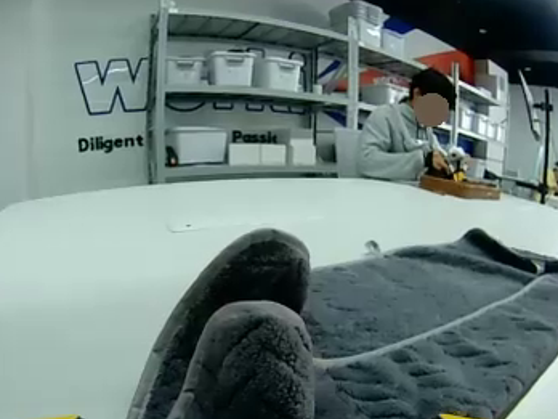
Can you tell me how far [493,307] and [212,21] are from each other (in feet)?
8.301

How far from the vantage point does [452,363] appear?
197 mm

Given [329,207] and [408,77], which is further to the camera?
[408,77]

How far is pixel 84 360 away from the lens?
7.42 inches

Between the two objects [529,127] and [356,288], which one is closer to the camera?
[356,288]

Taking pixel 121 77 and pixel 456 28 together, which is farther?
pixel 456 28

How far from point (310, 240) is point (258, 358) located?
14.46 inches

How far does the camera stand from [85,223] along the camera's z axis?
56.7cm

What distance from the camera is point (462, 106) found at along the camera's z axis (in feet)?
11.700

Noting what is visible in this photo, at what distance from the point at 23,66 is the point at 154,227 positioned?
2.518 metres

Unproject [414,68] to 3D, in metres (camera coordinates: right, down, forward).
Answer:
(1.439, -1.555, 3.211)

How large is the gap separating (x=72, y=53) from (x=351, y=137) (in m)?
2.199

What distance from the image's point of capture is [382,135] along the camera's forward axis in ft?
4.984

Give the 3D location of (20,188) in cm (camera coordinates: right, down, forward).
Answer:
(-195.8, -25.9, 205.2)

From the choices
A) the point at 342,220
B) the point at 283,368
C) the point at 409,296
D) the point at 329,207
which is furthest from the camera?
the point at 329,207

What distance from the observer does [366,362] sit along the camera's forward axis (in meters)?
0.202

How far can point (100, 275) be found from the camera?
0.335 m

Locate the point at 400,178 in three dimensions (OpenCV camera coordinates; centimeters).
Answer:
(54.8, -15.3, 147.6)

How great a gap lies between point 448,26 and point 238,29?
2.939m

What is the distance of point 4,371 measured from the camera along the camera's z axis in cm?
15.7

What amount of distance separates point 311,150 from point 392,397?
9.165 ft

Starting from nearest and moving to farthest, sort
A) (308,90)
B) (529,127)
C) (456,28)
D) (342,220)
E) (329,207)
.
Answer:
(342,220) < (329,207) < (308,90) < (456,28) < (529,127)

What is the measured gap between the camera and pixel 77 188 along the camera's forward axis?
7.709 ft
